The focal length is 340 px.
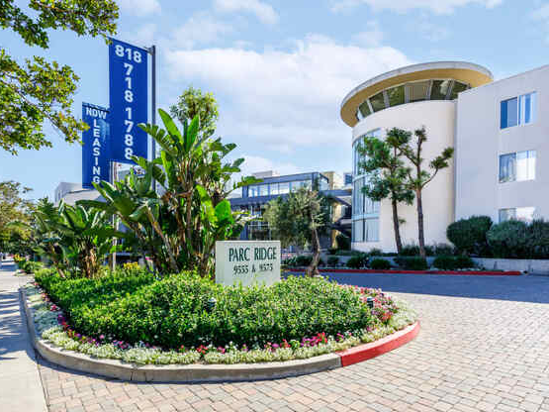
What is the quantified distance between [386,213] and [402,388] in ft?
70.0

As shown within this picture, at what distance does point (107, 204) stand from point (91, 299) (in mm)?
1971

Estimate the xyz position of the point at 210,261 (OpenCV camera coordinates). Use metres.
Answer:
(-1.62, 1.42, 8.71)

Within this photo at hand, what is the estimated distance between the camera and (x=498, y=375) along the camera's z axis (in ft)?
14.2

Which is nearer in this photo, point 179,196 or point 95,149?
point 179,196

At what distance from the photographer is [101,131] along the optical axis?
1044cm

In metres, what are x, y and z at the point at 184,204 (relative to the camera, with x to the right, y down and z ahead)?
(-2.22, -0.04, 8.50)

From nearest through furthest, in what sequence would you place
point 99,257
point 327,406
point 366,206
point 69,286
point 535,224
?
point 327,406, point 69,286, point 99,257, point 535,224, point 366,206

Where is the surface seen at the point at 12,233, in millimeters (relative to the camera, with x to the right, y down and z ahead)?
(-21585, 2246, 28854)

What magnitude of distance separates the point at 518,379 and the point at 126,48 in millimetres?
11695

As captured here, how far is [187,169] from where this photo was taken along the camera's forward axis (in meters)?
7.91

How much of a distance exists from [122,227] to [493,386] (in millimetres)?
57653

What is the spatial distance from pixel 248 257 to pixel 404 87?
74.1ft

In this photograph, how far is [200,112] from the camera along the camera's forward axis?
10813mm

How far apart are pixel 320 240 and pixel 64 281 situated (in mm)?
30075

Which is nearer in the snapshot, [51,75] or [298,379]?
[298,379]

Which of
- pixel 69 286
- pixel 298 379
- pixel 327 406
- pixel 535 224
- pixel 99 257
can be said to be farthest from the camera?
pixel 535 224

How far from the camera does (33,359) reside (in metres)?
5.52

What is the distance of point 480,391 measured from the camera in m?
3.92

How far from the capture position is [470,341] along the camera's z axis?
19.0 ft

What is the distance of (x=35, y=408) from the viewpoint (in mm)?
3879

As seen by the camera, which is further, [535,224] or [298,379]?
[535,224]

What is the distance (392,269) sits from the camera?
760 inches
